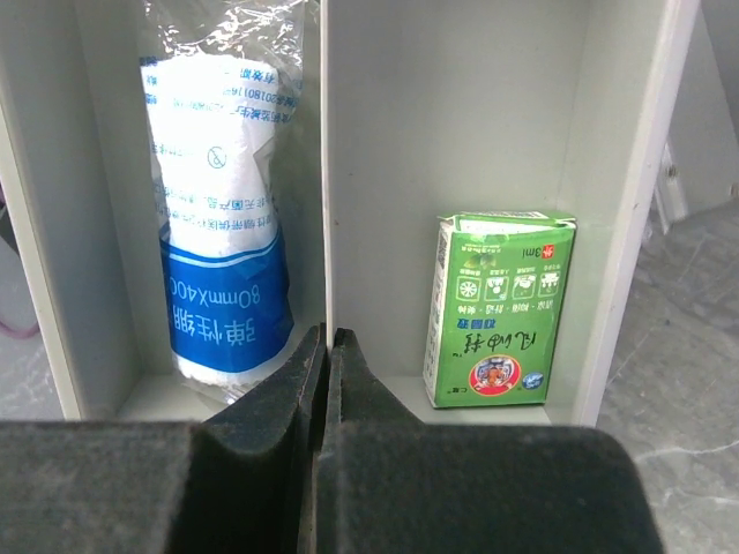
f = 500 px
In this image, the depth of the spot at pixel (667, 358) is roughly 0.325 m.
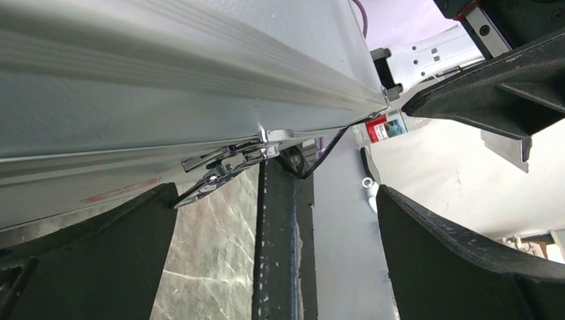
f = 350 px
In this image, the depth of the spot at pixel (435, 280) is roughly 0.088 m.
